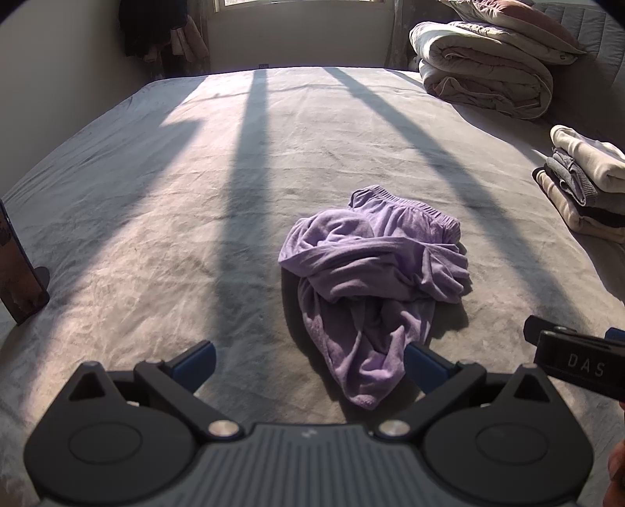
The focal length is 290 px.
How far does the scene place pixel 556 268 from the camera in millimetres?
279

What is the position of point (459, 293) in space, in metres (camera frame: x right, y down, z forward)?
(0.142, 0.017, 0.248)

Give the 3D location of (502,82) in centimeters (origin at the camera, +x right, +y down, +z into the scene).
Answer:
(66.4, -66.0, 66.2)

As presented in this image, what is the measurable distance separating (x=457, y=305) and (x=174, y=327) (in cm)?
26.7

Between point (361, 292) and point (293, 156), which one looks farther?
point (293, 156)

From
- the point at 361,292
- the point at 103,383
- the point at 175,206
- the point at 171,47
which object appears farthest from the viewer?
the point at 171,47

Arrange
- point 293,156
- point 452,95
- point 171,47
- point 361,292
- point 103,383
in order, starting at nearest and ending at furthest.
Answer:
point 103,383 → point 361,292 → point 293,156 → point 452,95 → point 171,47

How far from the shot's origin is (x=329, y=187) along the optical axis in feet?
1.302

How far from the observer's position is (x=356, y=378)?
0.660 feet

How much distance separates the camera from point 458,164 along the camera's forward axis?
0.440 meters

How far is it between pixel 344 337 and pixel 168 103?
1117 mm

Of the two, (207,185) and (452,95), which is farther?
(452,95)

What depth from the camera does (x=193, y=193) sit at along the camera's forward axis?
1.316 feet

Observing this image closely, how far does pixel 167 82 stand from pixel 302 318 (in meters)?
1.636

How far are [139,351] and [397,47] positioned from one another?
2.406 metres

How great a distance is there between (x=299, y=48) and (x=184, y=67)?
0.966 m

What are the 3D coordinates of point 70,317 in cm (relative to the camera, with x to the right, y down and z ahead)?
(-27.7, 4.9, 25.4)

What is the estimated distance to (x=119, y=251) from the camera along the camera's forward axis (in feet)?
1.065

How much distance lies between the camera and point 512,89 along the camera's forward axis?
663 mm

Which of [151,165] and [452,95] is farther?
[452,95]

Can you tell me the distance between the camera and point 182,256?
309 mm

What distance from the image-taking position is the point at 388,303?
23.2cm

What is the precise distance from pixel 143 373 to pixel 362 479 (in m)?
0.074
